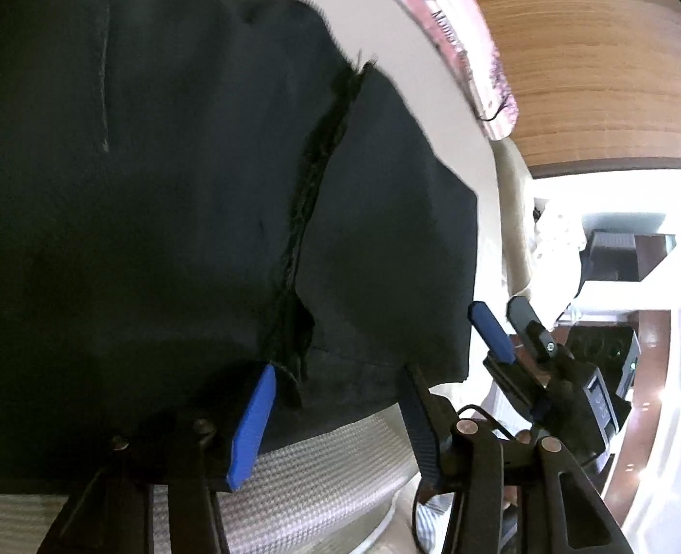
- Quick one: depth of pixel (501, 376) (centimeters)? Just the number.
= 21.9
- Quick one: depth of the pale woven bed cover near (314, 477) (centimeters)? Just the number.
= 13.0
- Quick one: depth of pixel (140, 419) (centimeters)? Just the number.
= 7.7
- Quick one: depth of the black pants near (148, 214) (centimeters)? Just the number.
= 8.6
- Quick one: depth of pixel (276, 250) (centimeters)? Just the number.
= 12.8
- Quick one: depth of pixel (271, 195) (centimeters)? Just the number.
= 12.7
